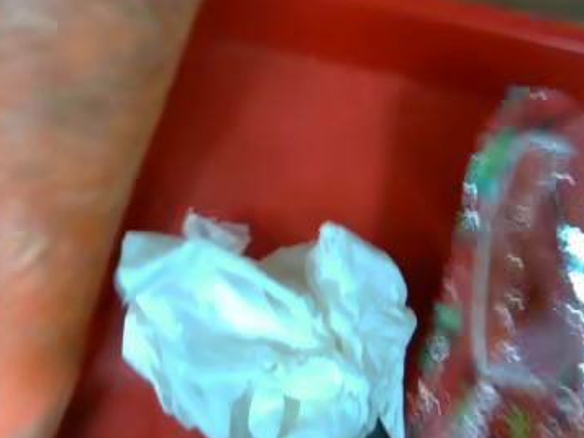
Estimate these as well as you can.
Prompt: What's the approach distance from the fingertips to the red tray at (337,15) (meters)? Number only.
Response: 0.040

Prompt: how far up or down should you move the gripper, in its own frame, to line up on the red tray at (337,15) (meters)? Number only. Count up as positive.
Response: 0.061

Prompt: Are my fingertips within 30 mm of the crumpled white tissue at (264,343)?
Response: Yes.

